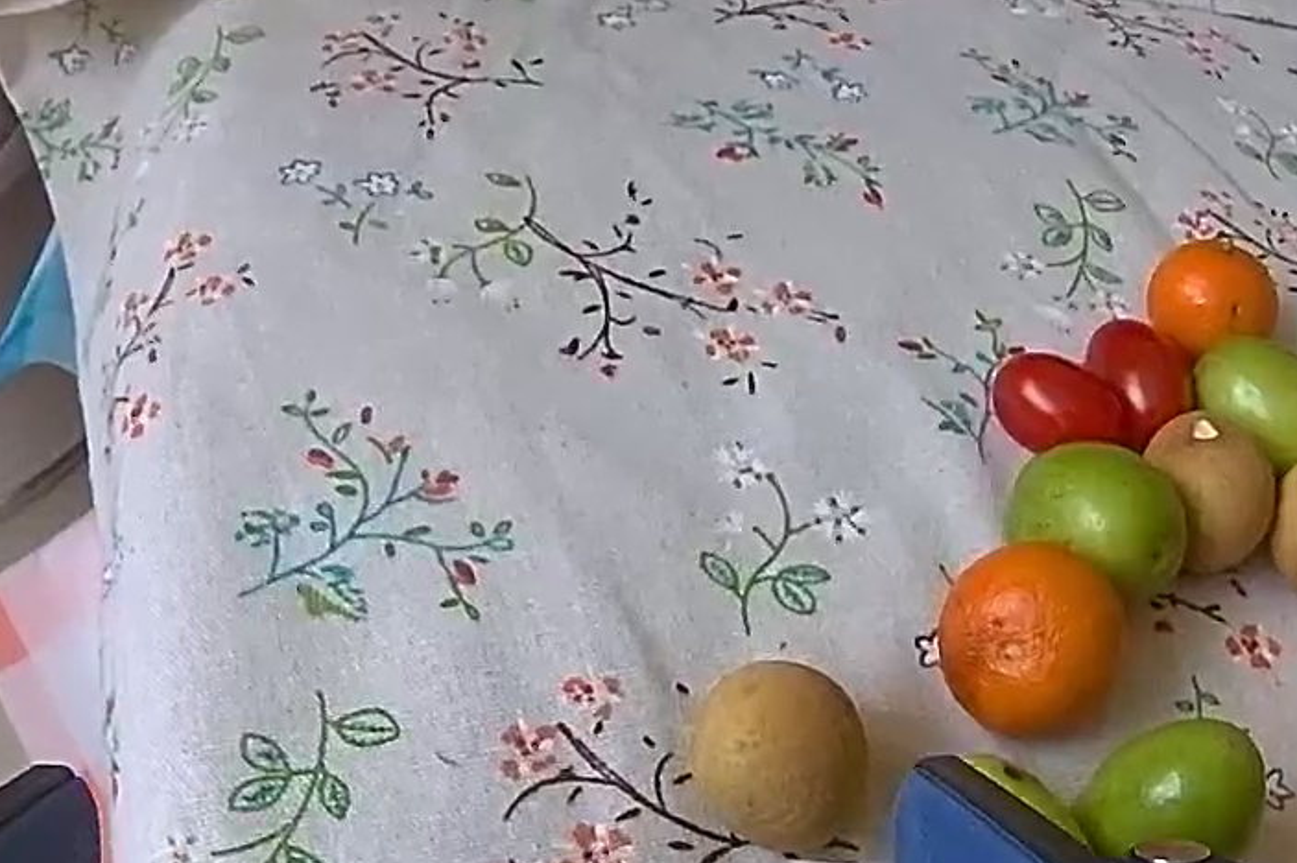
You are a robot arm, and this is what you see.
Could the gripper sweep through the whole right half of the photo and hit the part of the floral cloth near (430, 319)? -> no
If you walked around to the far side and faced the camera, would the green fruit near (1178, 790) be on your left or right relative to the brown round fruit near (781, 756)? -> left
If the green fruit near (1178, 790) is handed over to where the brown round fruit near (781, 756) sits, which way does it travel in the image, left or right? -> left
